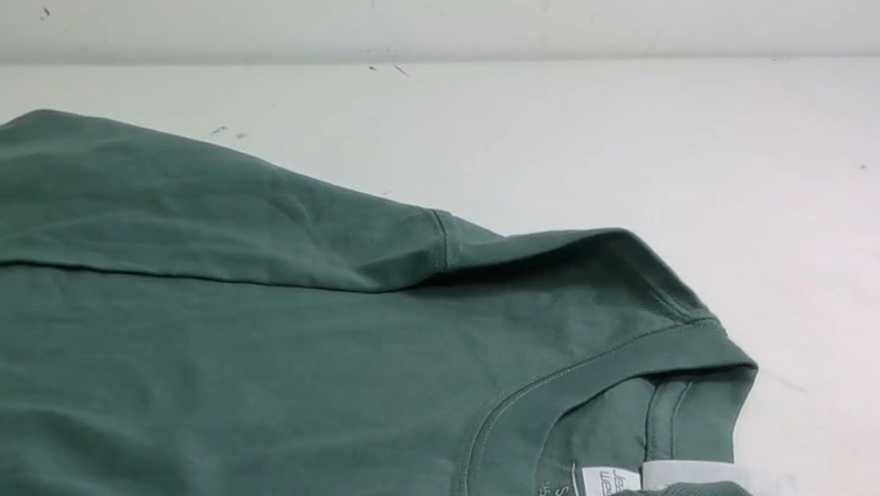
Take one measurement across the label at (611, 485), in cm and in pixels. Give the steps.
Actual size ≈ 2.1 cm
Edge pixels: (575, 485), (639, 485)
Apparent size = 639 − 575 = 64 px
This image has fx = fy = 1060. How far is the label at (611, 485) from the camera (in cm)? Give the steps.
Distance from the camera = focal length × actual size ÷ apparent size = 1060 × 2.1 ÷ 64 = 34.8 cm
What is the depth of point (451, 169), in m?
0.586
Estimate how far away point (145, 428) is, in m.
0.382
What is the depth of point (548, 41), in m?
0.755
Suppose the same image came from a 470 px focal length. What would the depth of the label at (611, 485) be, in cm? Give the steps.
Distance from the camera = focal length × actual size ÷ apparent size = 470 × 2.1 ÷ 64 = 15.4 cm
